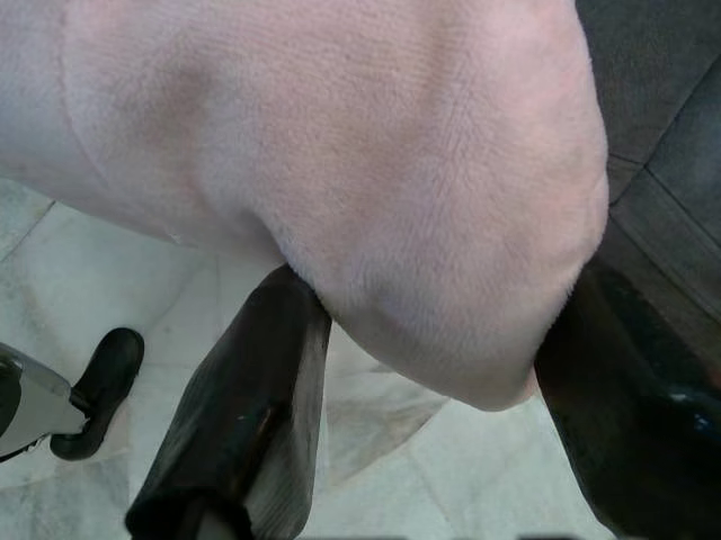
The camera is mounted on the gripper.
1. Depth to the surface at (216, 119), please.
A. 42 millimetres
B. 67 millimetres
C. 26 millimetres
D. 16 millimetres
B
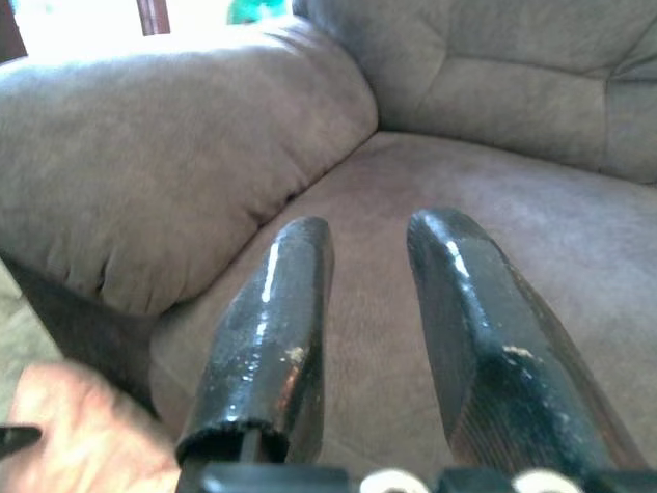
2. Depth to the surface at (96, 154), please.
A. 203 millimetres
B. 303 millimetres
B
